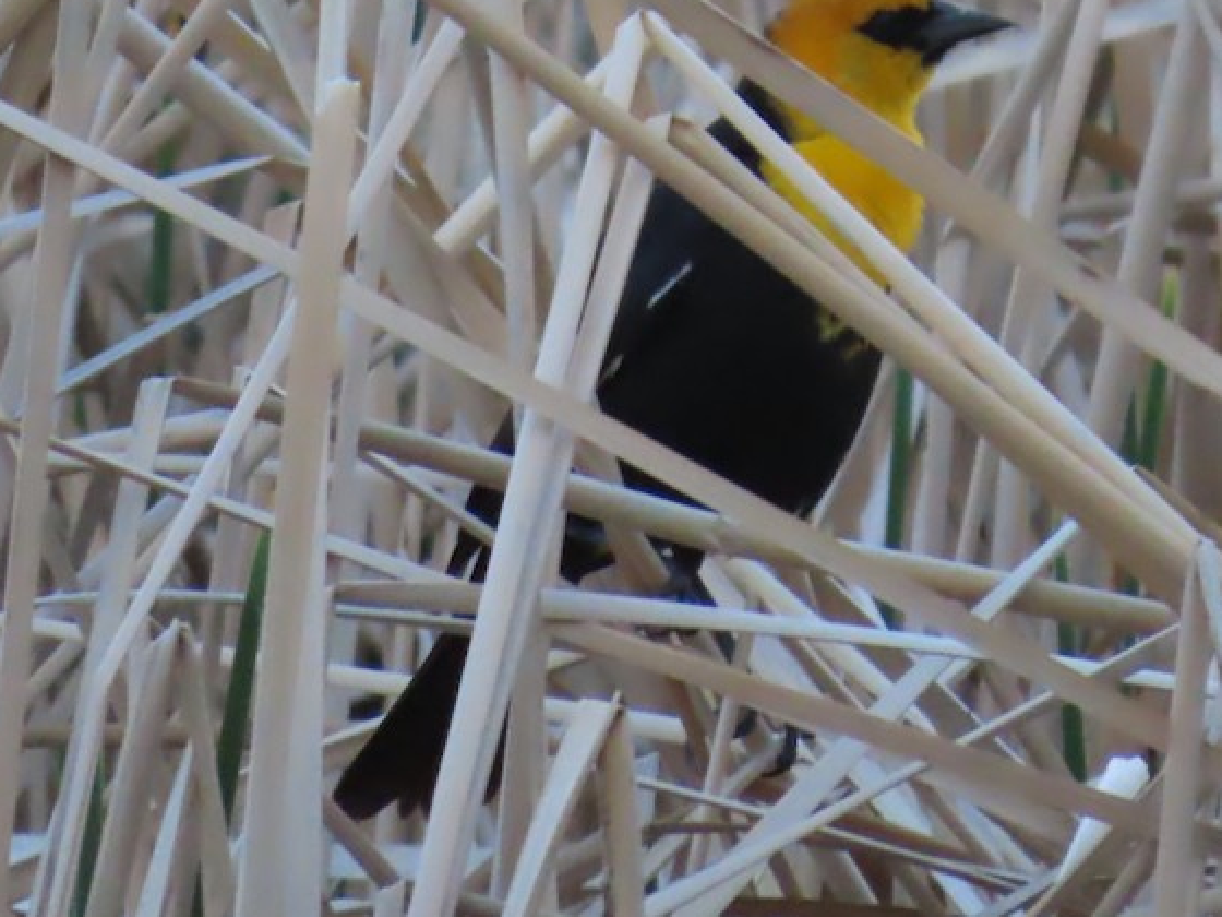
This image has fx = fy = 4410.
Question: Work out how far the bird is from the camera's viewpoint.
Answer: It's roughly 100.4 centimeters from the lens.

